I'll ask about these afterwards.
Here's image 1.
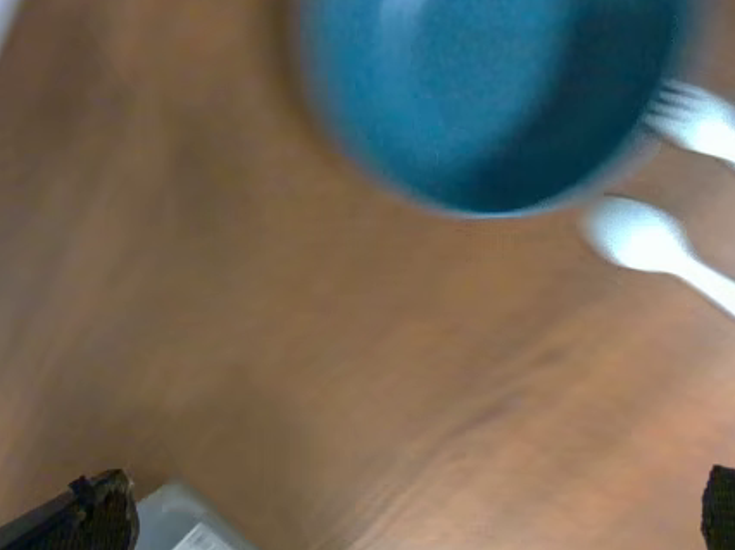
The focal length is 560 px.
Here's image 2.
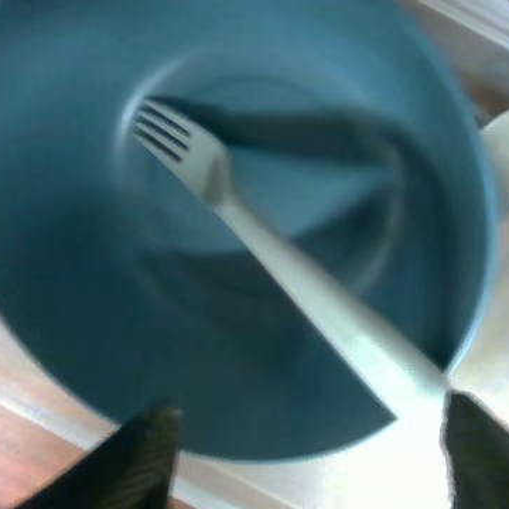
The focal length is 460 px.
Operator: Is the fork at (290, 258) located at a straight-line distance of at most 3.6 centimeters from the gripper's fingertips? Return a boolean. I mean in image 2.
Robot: False
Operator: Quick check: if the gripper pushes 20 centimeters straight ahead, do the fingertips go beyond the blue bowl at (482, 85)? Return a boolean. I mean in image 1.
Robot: False
